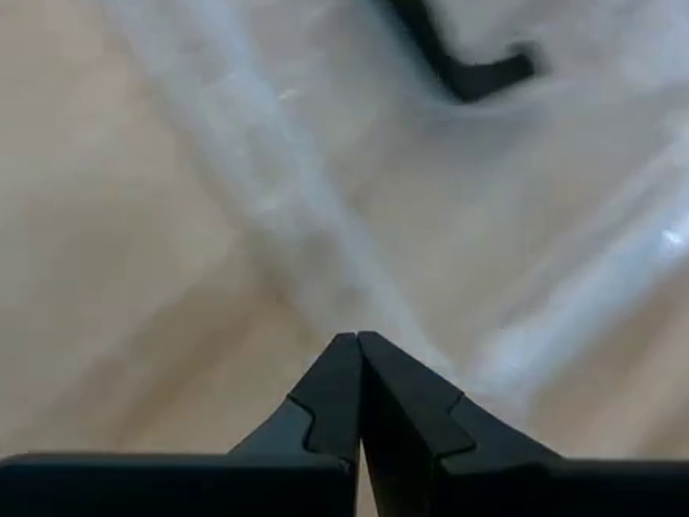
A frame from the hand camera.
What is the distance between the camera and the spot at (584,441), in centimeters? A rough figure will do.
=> 18 cm
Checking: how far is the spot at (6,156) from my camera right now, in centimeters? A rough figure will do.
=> 11 cm
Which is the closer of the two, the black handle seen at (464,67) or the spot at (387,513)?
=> the spot at (387,513)
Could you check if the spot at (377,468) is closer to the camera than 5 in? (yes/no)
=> yes
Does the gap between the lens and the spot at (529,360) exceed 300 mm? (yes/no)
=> no
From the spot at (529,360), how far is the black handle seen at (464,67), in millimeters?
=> 96 mm
